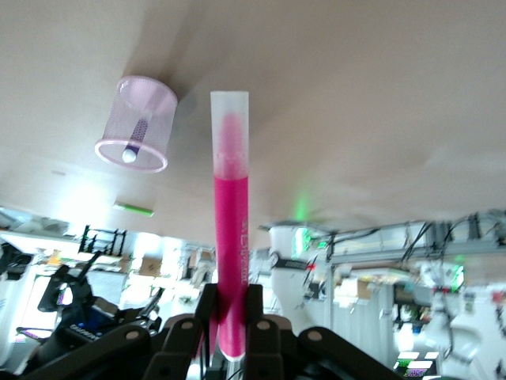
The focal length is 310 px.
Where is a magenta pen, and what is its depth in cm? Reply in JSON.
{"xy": [229, 104], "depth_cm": 12.2}
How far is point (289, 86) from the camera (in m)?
0.39
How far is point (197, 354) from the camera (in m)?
0.10
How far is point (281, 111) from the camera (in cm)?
44.4
